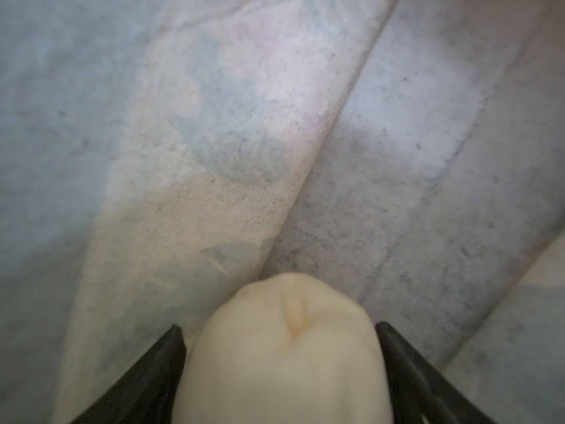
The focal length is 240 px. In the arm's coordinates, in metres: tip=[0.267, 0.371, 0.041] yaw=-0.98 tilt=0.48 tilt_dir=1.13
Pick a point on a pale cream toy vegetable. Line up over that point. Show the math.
Pale cream toy vegetable: at (293, 345)
Going straight down, the gripper lands at: (289, 307)
Gap right in the image ~ 0.012 m
Gap up in the image ~ 0.015 m (measured in the arm's xy plane; from this camera angle, the point appears below the landing spot)
Image right, in the arm's axes = (cos(yaw), sin(yaw)) = (cos(-0.98), sin(-0.98)) = (0.557, -0.830)
Image up, in the arm's axes = (-sin(yaw), cos(yaw)) = (0.830, 0.557)
Move = gap right * image right + gap up * image up = 0.012 * (0.557, -0.830) + 0.015 * (0.830, 0.557) = (0.019, -0.002) m
Target = tip + move = (0.267, 0.371) + (0.019, -0.002) = (0.286, 0.369) m
Length of the move = sqrt(0.019**2 + (-0.002)**2) = 0.019 m
Lined up before the move (within 0.02 m)? 0.019 < 0.02, so yes
